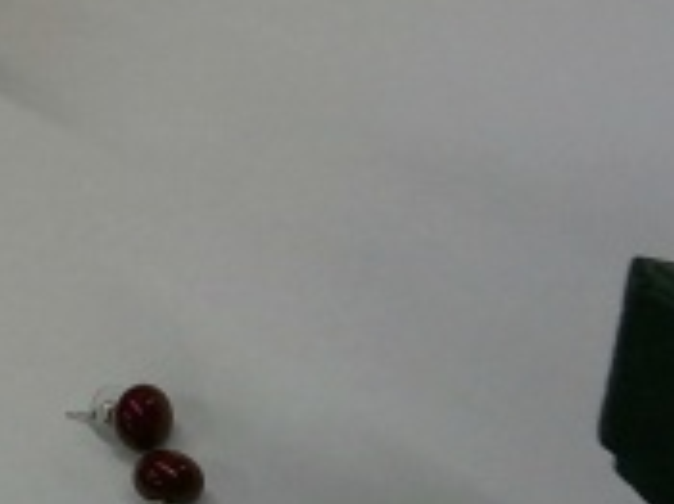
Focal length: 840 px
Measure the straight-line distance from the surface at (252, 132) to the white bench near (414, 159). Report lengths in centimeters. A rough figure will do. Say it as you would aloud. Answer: four centimetres
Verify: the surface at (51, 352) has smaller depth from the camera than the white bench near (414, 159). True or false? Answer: true
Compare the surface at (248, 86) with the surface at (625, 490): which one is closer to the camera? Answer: the surface at (625, 490)
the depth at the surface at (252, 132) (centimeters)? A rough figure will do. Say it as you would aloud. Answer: nineteen centimetres
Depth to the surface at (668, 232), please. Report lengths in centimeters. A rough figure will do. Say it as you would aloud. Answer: seventeen centimetres
